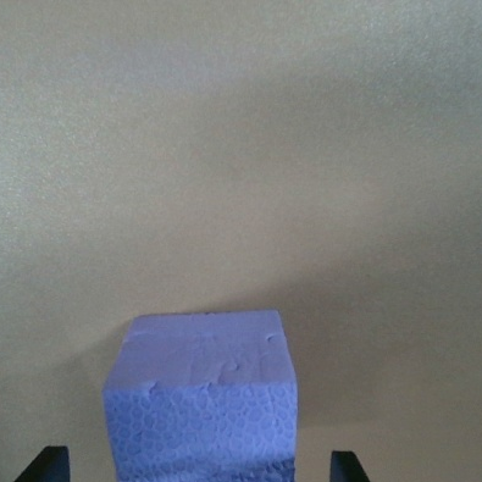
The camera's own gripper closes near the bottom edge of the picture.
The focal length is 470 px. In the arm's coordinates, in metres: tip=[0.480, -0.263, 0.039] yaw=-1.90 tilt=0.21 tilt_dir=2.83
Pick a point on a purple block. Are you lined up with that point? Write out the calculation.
Purple block: pixel (200, 426)
Spot straight below the gripper: (199, 476)
Offset right in the picture ≈ 0.003 m
Offset up in the picture ≈ 0.029 m
Picture right, in the arm's axes = (cos(yaw), sin(yaw)) = (cos(-1.90), sin(-1.90)) = (-0.323, -0.946)
Picture up, in the arm's axes = (-sin(yaw), cos(yaw)) = (0.946, -0.323)
Move = offset right × picture right + offset up × picture up = 0.003 × (-0.323, -0.946) + 0.029 × (0.946, -0.323) = (0.026, -0.012) m
Target = tip + move = (0.480, -0.263) + (0.026, -0.012) = (0.506, -0.275) m
Length of the move = √(0.026² + (-0.012)²) = 0.029 m
Lined up (within 0.02 m)? 0.029 ≥ 0.02, so no
